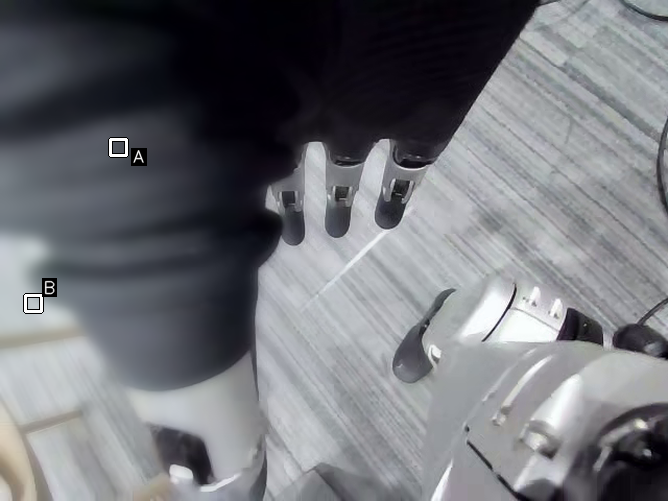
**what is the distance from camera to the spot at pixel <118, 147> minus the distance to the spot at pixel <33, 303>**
-90.7 centimetres

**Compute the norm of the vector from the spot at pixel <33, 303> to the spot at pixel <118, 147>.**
125.3 centimetres

